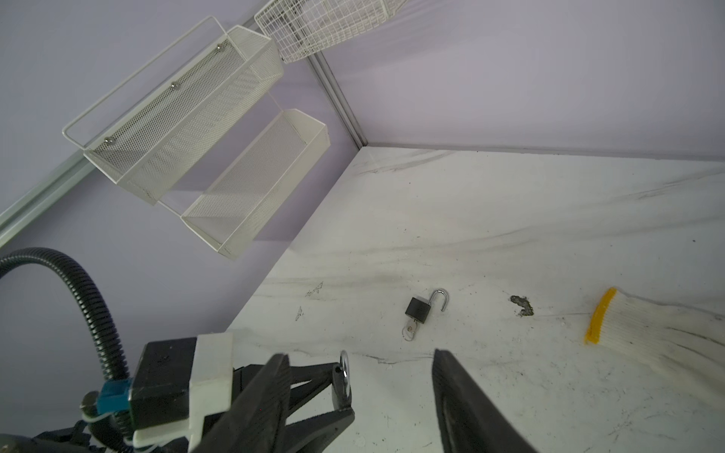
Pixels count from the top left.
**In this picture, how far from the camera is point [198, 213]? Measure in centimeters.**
53.4 centimeters

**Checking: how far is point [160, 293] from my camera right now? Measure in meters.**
0.546 meters

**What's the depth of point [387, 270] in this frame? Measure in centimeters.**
48.1 centimeters

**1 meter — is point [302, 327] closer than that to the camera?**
yes

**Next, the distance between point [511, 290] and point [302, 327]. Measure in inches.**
14.6 inches

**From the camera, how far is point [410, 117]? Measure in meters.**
0.640 meters

